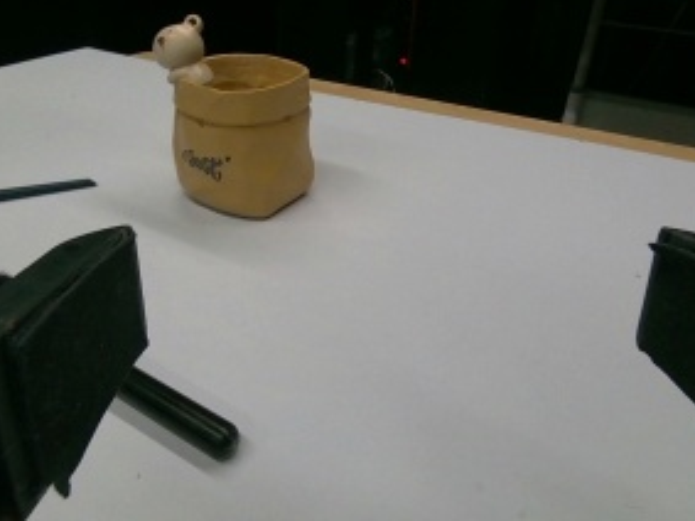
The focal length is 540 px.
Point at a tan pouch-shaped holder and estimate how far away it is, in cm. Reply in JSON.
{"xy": [244, 163], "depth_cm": 28.9}
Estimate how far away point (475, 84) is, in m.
1.795
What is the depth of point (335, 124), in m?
0.450
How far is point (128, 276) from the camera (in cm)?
8.3
